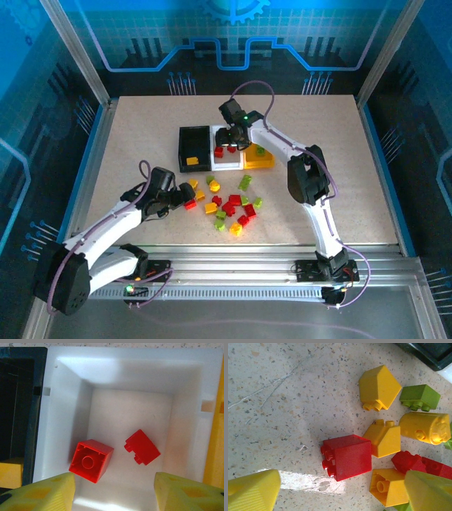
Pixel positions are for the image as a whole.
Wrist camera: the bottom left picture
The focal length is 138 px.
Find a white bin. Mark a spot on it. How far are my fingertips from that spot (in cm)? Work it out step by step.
Where the fingertips would meet: at (114, 479), depth: about 9.3 cm
White bin: at (63, 385), depth: about 11.5 cm
Forward = object depth - fingertip depth = 11.5 - 9.3 = 2.2 cm
Right of the fingertips: about -4.3 cm
Down from the fingertips: about -7.1 cm
Distance = sqrt(forward^2 + right^2 + down^2) = sqrt(2.2^2 + (-4.3)^2 + (-7.1)^2) = 8.6 cm
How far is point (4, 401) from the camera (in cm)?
18.8
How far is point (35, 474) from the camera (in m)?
0.11
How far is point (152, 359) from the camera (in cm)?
9.0
